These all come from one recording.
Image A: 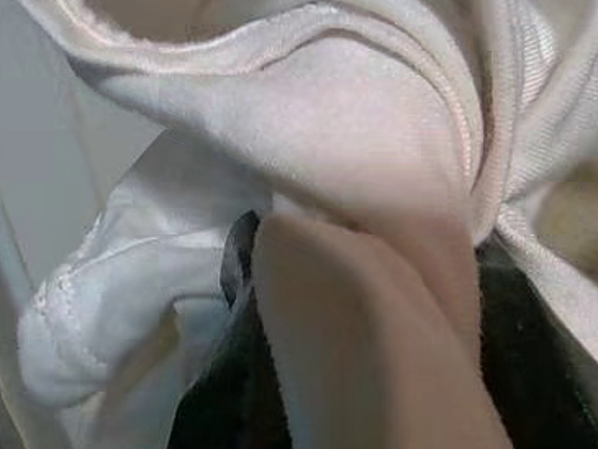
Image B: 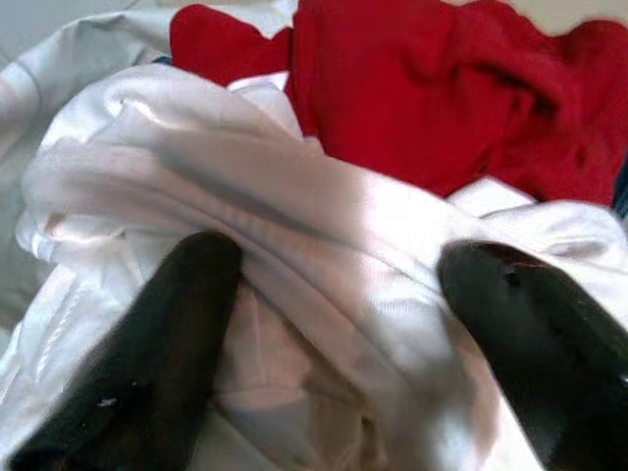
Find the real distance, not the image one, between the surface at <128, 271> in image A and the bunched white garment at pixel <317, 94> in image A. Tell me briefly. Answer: Estimated: 5.8 cm.
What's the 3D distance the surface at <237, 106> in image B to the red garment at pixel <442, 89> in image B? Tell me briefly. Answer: Looks like 6.9 cm.
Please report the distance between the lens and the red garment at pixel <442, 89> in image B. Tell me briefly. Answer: I'd estimate 13.0 cm.
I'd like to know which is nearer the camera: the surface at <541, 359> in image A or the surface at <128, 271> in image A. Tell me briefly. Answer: The surface at <541, 359> in image A, it seems.
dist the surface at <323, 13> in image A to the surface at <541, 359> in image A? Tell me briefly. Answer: It comes to 4.4 cm.
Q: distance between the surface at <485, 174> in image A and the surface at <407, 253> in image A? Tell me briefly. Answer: Approximately 2.1 cm.
